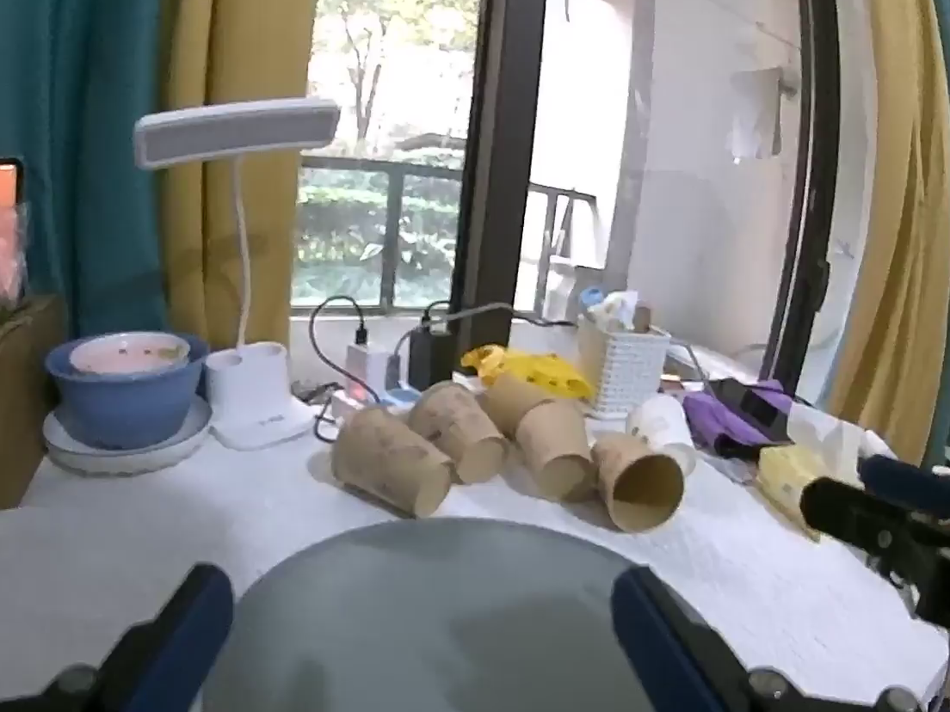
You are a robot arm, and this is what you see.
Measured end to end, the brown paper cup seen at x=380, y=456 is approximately 10 centimeters.
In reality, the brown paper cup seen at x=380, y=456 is 6 centimeters wide.
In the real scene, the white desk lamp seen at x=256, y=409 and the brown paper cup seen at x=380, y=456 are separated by 18 centimeters, point to point.
